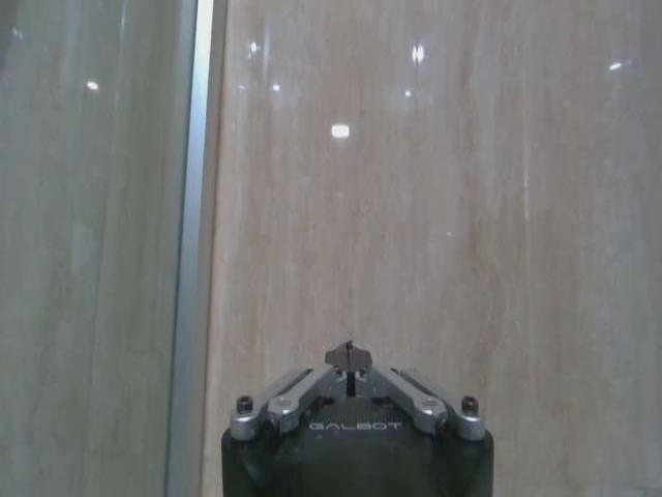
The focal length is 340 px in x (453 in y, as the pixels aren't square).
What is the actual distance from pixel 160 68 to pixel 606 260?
0.541 meters

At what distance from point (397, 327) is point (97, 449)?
31.9cm

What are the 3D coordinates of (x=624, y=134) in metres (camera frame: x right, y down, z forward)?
(0.395, -0.121, 0.443)

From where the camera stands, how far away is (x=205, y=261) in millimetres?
421

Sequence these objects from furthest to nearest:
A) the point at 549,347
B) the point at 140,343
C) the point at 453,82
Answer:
the point at 453,82 → the point at 549,347 → the point at 140,343

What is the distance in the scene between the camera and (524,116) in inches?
17.85

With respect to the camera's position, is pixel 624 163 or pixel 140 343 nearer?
pixel 140 343

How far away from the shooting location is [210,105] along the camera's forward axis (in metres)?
0.439

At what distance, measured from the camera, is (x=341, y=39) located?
0.487 meters

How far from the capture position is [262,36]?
1.621 ft

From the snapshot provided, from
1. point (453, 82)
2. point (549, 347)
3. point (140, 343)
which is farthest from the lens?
point (453, 82)

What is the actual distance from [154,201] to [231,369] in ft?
0.612

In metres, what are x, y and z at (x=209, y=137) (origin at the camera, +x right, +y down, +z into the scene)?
(-0.158, -0.114, 0.434)

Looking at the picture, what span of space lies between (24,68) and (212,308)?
0.260 meters

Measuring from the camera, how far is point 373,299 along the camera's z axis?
425 millimetres

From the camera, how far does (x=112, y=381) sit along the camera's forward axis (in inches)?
11.65

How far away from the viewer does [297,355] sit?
41.9 centimetres

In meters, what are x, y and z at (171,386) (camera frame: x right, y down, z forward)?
(-0.183, 0.113, 0.381)

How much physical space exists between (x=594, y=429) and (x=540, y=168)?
0.815ft

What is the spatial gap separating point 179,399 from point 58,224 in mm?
182

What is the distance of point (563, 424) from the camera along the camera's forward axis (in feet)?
1.285

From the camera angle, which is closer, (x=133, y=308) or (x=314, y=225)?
(x=133, y=308)
